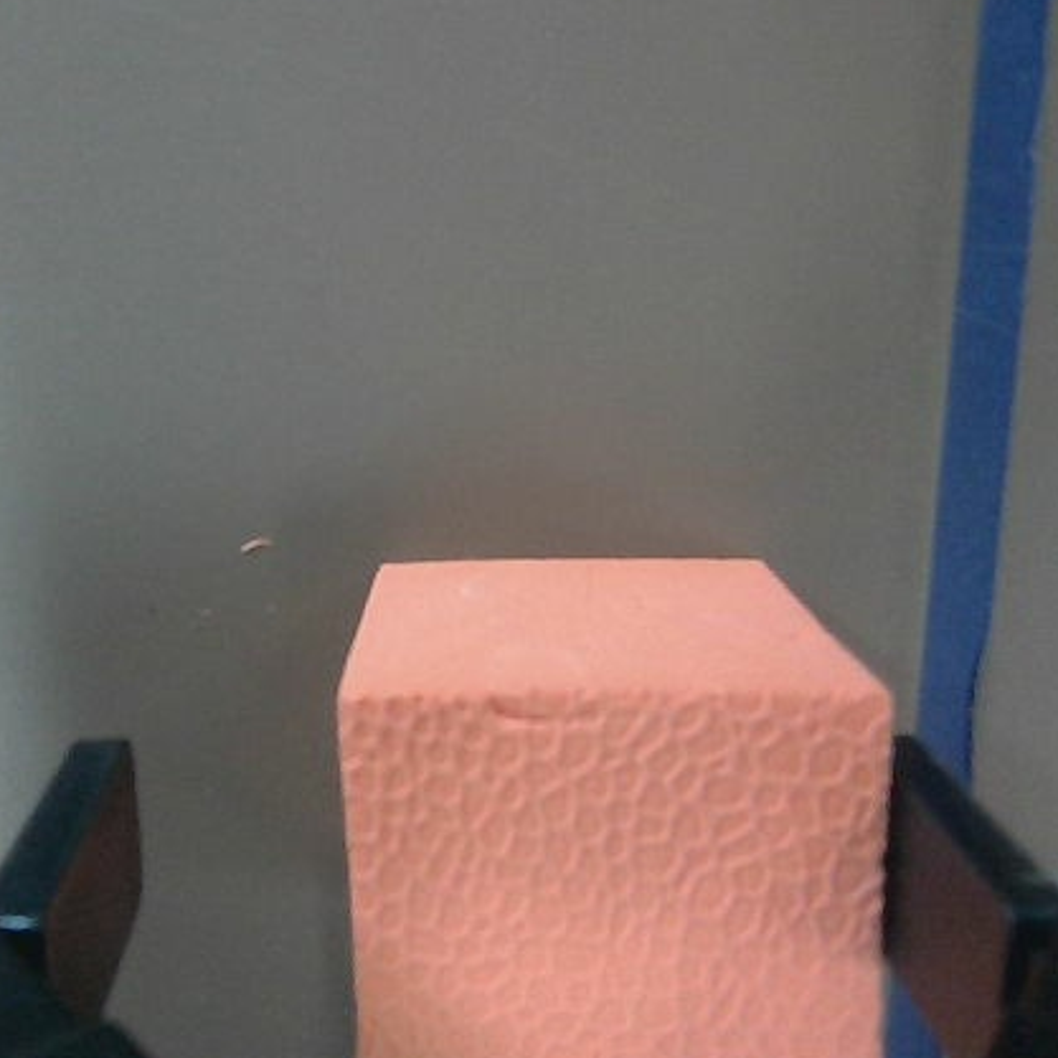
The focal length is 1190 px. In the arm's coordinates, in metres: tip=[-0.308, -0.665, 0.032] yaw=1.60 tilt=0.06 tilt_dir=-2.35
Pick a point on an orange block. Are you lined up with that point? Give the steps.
Orange block: pixel (617, 764)
Where the gripper would land: (489, 771)
Gap right in the picture ≈ 0.014 m
Gap up in the picture ≈ 0.012 m
Picture right, in the arm's axes = (cos(yaw), sin(yaw)) = (cos(1.60), sin(1.60)) = (-0.029, 1.000)
Picture up, in the arm's axes = (-sin(yaw), cos(yaw)) = (-1.000, -0.029)
Move = gap right × picture right + gap up × picture up = 0.014 × (-0.029, 1.000) + 0.012 × (-1.000, -0.029) = (-0.012, 0.014) m
New position = tip + move = (-0.308, -0.665) + (-0.012, 0.014) = (-0.320, -0.651) m
Length of the move = √((-0.012)² + 0.014²) = 0.018 m
Lined up (within 0.02 m)? 0.018 < 0.02, so yes
